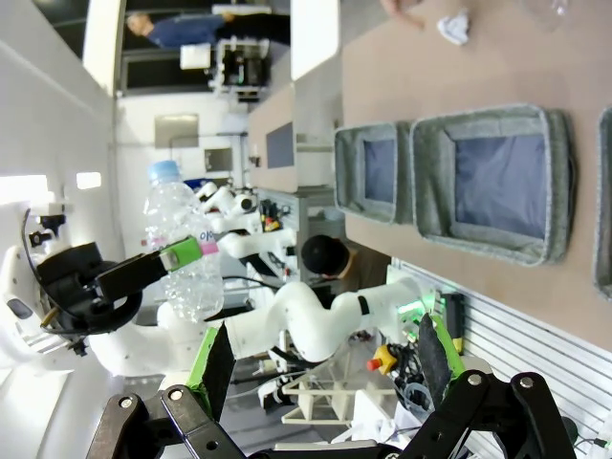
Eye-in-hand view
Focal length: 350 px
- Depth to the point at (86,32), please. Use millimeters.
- ~4392 mm.
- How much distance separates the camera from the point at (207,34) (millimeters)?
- ~2637 mm.
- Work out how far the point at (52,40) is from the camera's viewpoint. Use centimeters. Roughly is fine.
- ~224 cm.
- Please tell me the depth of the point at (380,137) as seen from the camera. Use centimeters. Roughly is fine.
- ~84 cm.
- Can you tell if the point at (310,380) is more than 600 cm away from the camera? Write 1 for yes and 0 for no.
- 0
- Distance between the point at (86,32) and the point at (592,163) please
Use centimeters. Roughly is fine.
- ~671 cm.
